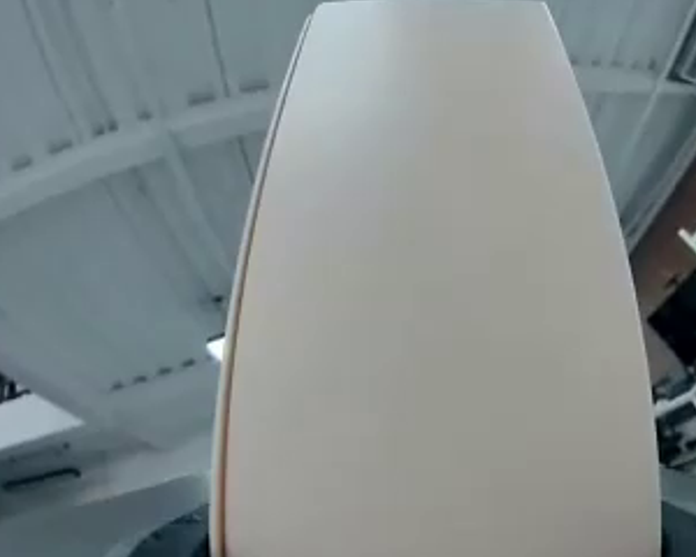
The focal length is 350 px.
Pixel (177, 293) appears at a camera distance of 90.8 inches.
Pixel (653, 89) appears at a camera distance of 83.8 inches.
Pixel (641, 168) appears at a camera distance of 118.7 inches.
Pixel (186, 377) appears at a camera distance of 114.9 inches.
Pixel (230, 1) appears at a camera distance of 50.7 inches.
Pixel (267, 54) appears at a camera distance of 59.5 inches.
